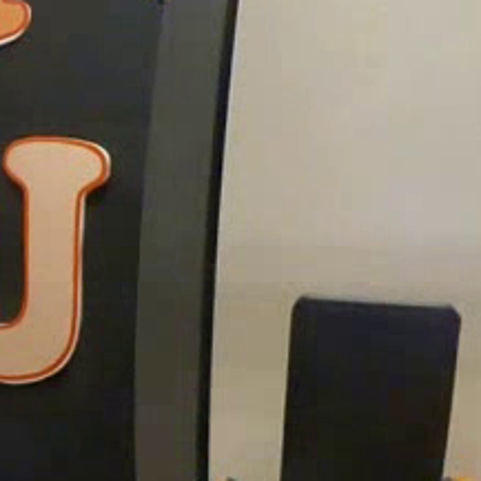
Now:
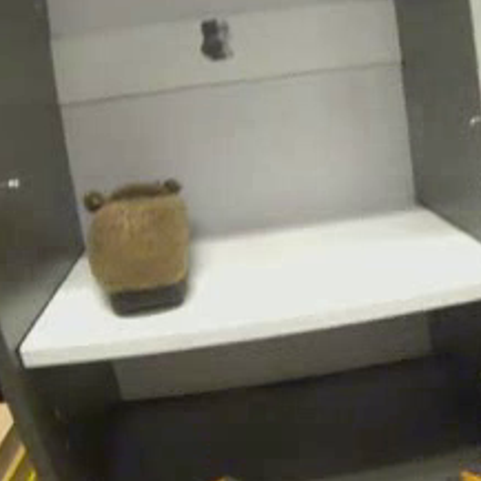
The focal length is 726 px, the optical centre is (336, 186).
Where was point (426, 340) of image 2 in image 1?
out of view
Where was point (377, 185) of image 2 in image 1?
out of view
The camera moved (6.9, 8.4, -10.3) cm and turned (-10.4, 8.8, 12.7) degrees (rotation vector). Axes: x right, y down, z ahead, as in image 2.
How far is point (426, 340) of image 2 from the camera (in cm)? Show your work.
Match in image 1: out of view, so can't triangulate
Depth by eye: about 74.9 cm
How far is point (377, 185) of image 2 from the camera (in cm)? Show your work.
Match in image 1: out of view, so can't triangulate
Depth by eye: about 74.3 cm
